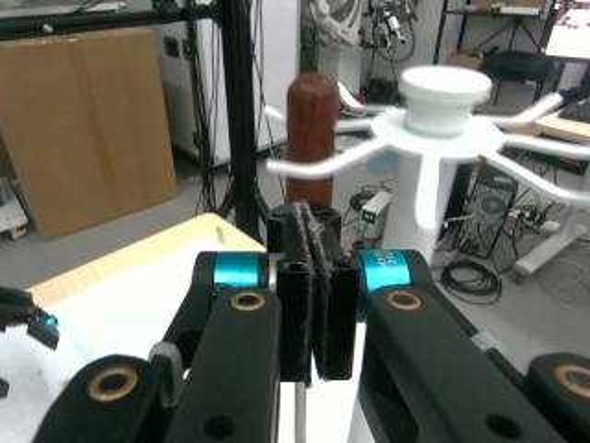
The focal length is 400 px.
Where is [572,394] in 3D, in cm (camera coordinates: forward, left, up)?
(5.1, -3.3, -2.1)

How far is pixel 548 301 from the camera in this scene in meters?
1.612

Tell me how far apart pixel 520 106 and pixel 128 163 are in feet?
8.596

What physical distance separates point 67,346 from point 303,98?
1.929 feet

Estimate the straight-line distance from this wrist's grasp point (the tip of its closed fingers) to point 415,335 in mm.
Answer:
56

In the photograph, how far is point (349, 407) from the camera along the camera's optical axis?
498 millimetres

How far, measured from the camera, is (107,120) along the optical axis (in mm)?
1830

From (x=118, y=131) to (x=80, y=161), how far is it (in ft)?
0.761

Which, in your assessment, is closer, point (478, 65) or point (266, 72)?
point (266, 72)

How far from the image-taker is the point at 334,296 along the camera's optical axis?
0.079m

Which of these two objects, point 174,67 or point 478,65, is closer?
point 174,67

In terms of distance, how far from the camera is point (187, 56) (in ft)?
6.930

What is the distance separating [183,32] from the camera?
6.691 ft

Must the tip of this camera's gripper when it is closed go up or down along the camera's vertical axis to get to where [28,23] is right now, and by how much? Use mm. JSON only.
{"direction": "up", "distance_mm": 533}

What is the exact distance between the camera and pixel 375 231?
1.887 m

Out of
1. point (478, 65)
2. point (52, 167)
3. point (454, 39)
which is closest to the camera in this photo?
point (52, 167)

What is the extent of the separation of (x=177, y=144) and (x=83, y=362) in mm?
2192

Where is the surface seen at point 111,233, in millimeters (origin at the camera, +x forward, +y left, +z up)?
(1941, 924, -60)

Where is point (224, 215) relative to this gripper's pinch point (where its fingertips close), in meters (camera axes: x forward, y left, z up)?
(1.552, 0.298, 0.033)

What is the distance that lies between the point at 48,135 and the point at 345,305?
6.530 feet

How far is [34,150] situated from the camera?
1.672 meters

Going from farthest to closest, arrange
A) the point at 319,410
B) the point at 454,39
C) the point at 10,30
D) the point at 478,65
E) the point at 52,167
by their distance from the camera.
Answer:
the point at 454,39
the point at 478,65
the point at 52,167
the point at 10,30
the point at 319,410

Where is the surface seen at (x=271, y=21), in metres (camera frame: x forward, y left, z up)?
(2.304, 0.136, 1.157)

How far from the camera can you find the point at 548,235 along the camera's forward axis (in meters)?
1.978

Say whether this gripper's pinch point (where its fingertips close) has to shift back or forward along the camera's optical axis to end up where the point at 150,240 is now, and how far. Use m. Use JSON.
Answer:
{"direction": "forward", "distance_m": 0.694}

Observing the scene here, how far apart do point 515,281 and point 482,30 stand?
2111 mm

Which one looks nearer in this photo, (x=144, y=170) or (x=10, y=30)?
(x=10, y=30)
